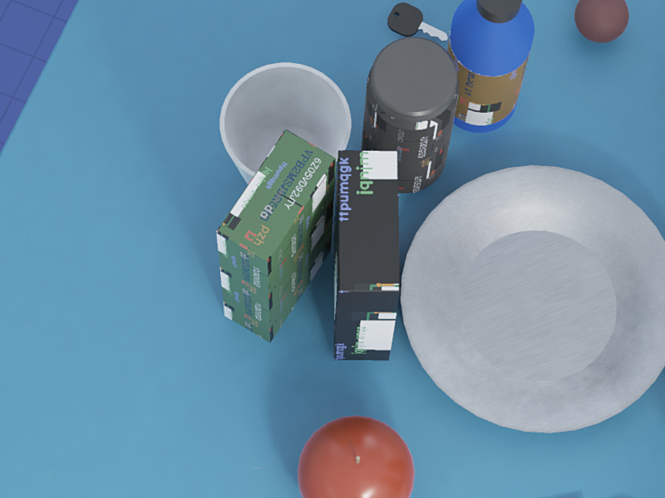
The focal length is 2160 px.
In this photo, of point (305, 59) and the box at (277, 235), the more distant one is point (305, 59).
The distance between the lens and the cup at (280, 109) is 1.54 metres.
The image puts the jar at (411, 109) at a depth of 1.41 metres.
The distance between the lens and point (100, 257) is 1.53 metres.
Along the camera's viewing axis, point (596, 314) is 1.52 metres out.
